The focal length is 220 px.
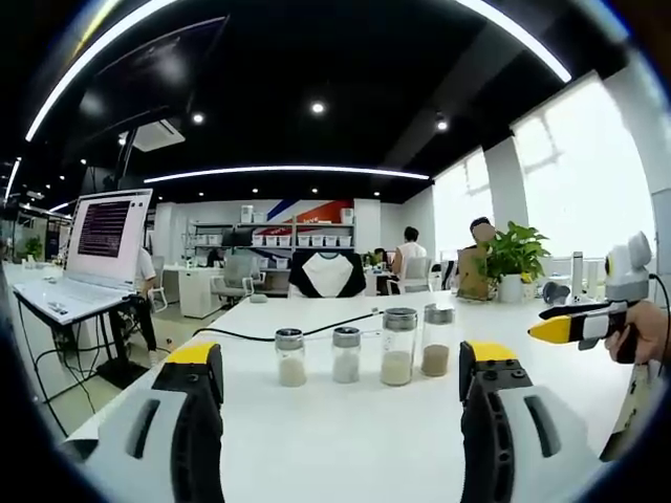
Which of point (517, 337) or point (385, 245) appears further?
point (385, 245)

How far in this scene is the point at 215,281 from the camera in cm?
273.8

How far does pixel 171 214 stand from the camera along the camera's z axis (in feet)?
14.998

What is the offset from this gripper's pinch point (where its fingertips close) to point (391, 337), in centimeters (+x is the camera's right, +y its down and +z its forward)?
(7.3, 8.0, 17.5)

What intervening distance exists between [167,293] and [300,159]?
3258 millimetres

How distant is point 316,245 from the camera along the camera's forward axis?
5104mm

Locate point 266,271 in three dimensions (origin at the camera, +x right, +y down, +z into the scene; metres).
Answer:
(-1.730, 0.517, 4.766)

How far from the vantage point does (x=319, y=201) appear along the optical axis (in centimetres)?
546.1

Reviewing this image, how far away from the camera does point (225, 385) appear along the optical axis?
0.261 m

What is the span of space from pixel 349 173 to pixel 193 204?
13.920 feet

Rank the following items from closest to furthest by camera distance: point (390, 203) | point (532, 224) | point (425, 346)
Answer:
point (425, 346) → point (532, 224) → point (390, 203)

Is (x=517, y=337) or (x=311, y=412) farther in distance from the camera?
(x=517, y=337)

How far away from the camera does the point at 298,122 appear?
2611 millimetres

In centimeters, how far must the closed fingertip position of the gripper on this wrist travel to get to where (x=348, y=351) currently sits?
21.6

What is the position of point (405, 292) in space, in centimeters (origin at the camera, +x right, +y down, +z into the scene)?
(77.6, 54.9, 265.6)

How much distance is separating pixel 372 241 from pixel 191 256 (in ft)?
15.437

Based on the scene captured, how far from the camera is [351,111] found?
94.28 inches

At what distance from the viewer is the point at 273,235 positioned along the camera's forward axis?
16.722ft

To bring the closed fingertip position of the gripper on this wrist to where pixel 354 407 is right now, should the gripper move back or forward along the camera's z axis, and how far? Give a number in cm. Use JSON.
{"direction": "forward", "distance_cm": 11.8}

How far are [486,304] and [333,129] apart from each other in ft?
9.551

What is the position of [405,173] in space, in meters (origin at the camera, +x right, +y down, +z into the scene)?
(1.161, -1.420, 3.858)

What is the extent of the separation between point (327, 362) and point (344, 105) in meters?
2.723

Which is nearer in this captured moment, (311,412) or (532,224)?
(311,412)

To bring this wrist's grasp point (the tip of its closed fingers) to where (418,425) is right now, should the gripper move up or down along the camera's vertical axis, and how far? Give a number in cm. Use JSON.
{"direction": "down", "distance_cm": 16.1}

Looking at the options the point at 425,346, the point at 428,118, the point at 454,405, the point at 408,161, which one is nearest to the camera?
the point at 454,405

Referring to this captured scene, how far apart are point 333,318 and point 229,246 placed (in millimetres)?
3440

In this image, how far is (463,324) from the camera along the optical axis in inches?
22.36
